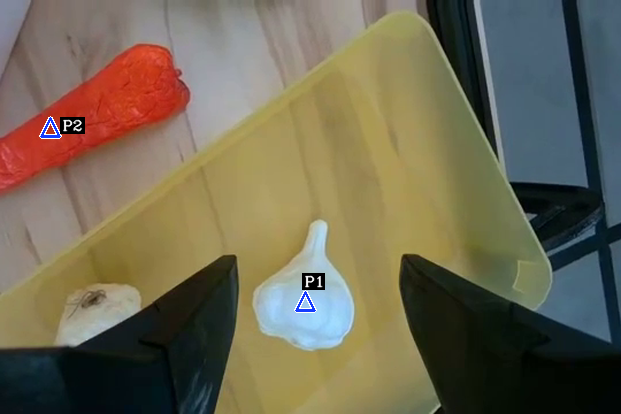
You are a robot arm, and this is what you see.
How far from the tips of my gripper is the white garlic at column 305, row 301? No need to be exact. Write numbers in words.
Three inches
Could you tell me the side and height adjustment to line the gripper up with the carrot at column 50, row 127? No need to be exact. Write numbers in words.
Left by five inches, then up by one inch
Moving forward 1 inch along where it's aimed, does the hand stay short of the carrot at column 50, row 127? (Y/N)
Y
